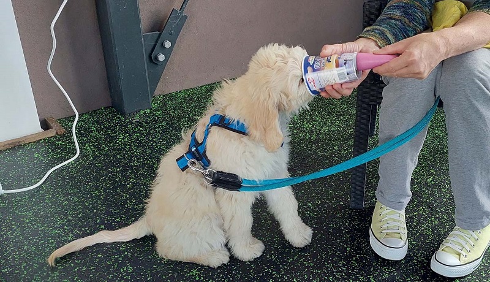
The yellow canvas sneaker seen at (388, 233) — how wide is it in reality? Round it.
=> approximately 0.1 m
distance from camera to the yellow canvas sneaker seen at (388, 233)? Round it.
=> approximately 1.8 m
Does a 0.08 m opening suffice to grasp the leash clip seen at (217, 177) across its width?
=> yes
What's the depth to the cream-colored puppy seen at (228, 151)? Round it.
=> approximately 1.7 m
